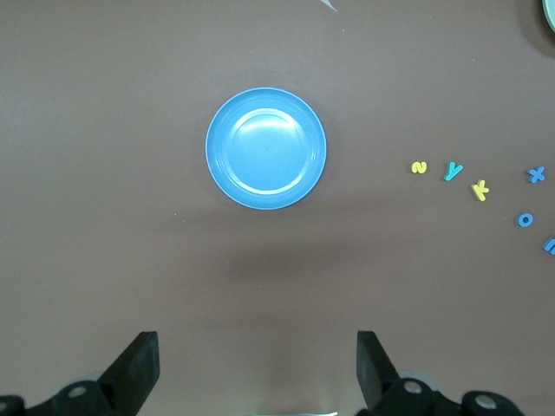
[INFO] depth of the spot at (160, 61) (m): 0.54
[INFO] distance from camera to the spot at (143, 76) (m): 0.55
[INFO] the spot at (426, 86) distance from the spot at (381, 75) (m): 0.08
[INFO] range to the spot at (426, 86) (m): 0.55
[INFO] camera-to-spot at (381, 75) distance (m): 0.54
